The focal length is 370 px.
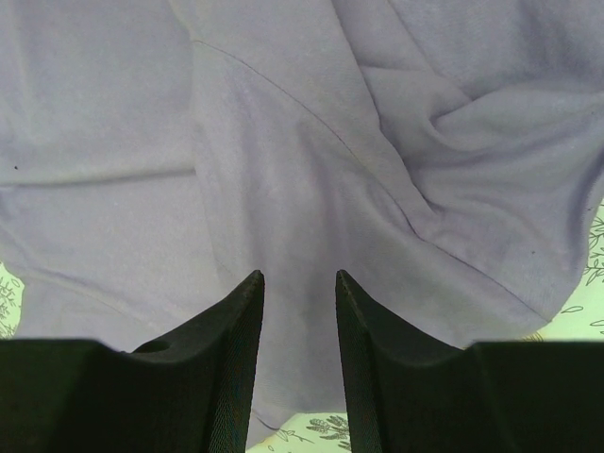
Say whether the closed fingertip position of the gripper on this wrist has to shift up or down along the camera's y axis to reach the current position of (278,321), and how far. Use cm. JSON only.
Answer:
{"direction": "down", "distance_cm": 3.2}

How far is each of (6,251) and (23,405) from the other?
321 millimetres

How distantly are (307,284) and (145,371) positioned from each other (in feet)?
0.531

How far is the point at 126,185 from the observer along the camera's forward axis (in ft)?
0.759

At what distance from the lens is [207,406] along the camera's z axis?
0.203ft

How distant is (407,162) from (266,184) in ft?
0.234

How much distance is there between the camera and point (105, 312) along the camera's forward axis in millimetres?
264

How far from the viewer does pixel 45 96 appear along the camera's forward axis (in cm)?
23.5

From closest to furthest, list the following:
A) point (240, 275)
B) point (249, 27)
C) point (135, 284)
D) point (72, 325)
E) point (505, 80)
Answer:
1. point (505, 80)
2. point (249, 27)
3. point (240, 275)
4. point (135, 284)
5. point (72, 325)

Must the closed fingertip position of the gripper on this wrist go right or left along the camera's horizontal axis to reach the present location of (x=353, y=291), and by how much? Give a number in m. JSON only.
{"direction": "right", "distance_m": 0.018}

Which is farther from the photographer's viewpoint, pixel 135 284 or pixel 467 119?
pixel 135 284

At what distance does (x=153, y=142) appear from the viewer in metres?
0.218

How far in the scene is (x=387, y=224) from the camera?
0.186 m

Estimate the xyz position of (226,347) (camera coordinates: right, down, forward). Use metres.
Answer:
(-0.016, 0.024, 0.077)

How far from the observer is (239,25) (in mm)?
187

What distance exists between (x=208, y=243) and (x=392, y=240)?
11.0cm

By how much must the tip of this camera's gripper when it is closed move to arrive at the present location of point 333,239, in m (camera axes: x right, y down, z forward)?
(0.018, -0.015, 0.045)

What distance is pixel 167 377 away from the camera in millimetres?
46

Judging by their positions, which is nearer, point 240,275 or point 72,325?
point 240,275

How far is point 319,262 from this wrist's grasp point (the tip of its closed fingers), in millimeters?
51

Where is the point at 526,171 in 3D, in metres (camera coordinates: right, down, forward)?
(0.099, -0.026, 0.162)

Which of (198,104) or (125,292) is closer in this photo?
(198,104)

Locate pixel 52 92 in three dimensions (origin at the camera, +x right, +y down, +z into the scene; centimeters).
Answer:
(-15.9, -8.8, 23.3)

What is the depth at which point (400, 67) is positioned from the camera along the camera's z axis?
0.170m

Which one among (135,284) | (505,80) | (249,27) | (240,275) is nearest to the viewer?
(505,80)

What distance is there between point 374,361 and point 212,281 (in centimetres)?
17.7

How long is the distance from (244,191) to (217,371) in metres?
0.139
